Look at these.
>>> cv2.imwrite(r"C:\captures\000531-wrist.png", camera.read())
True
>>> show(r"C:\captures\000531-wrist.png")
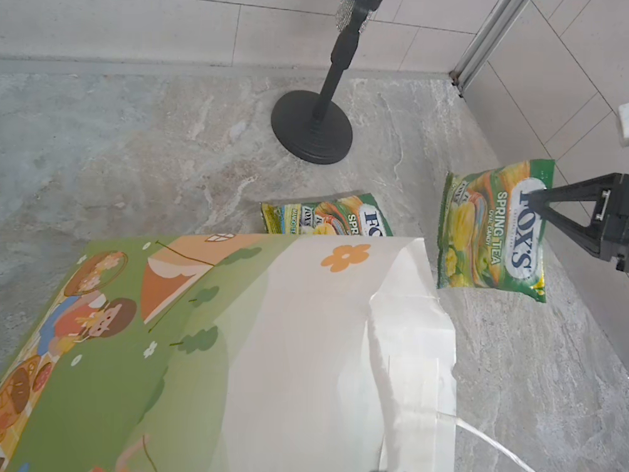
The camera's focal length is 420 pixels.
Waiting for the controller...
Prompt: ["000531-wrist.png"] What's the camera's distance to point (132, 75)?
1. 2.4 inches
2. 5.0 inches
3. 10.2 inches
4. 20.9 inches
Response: 4

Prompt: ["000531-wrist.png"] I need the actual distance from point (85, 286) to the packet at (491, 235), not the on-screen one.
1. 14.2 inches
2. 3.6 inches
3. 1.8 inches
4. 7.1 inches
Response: 1

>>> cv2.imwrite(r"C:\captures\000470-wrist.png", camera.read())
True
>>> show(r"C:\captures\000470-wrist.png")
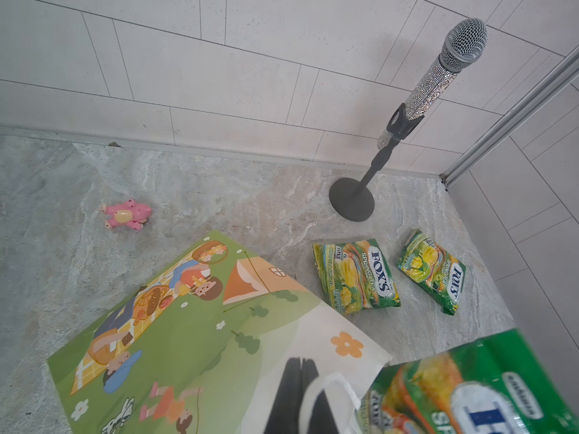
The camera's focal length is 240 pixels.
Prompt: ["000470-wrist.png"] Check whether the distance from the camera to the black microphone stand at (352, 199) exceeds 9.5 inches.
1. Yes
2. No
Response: 1

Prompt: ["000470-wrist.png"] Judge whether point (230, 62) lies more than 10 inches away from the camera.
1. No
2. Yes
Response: 2

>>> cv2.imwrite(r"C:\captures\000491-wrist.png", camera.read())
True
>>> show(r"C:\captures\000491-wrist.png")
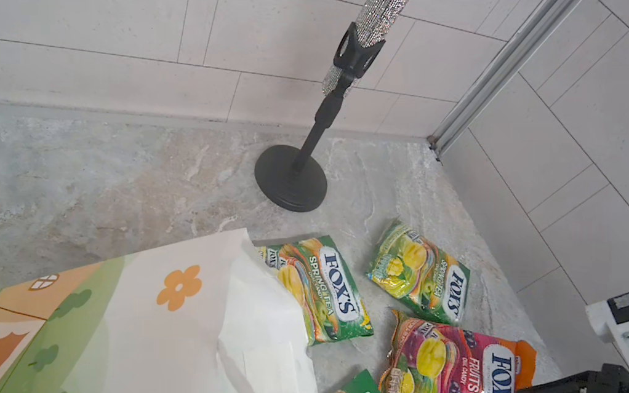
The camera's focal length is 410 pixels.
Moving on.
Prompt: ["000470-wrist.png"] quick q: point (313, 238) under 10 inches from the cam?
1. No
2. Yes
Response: 1

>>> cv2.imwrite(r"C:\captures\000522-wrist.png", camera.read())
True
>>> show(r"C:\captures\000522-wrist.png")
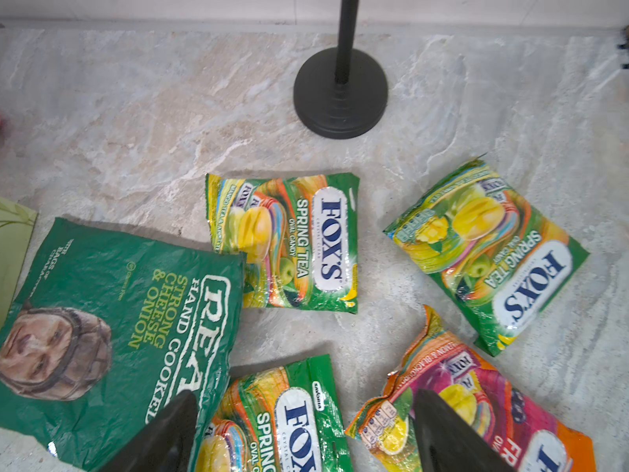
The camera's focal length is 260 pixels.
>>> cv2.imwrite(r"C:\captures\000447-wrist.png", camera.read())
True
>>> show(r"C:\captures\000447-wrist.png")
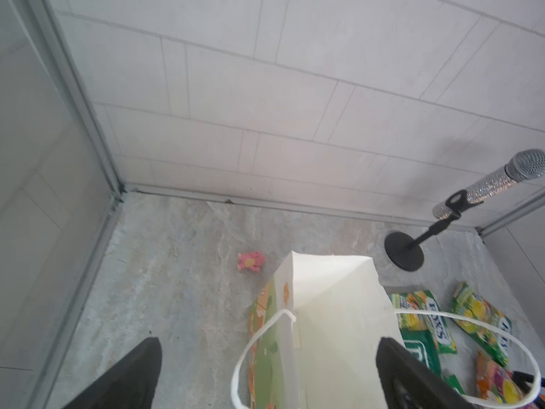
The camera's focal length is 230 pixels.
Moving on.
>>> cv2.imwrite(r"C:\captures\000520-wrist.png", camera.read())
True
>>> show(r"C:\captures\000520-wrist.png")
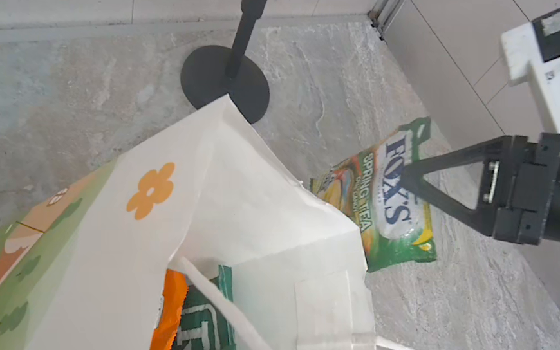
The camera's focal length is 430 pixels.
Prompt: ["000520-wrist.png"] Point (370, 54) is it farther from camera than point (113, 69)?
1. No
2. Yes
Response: 2

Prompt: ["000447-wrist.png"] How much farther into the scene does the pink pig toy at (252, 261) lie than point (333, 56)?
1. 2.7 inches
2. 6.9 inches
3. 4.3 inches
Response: 3

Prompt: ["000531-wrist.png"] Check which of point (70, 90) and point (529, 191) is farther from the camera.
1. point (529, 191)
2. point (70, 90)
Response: 2

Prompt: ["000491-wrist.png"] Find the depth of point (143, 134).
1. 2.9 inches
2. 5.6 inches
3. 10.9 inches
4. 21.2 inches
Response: 4

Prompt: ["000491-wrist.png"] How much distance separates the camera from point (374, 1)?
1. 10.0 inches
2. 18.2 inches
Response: 2

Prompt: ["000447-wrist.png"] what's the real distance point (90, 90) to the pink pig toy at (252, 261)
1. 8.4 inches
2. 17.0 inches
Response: 2

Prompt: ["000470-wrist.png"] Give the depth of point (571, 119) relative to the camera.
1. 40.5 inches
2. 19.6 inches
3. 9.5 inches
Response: 2

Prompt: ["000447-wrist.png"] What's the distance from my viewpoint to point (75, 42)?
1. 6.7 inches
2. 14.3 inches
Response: 2

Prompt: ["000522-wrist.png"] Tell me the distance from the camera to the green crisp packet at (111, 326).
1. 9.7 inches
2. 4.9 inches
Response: 1

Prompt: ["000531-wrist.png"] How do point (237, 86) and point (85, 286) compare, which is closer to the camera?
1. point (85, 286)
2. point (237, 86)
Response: 1

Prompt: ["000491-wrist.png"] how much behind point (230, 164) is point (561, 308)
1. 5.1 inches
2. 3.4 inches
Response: 1

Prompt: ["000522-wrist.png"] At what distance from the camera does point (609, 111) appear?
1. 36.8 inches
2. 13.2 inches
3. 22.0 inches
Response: 2

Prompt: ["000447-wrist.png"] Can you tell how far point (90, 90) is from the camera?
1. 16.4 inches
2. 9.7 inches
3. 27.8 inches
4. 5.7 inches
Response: 1

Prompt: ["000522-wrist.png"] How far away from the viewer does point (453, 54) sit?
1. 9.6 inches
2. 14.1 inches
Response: 2

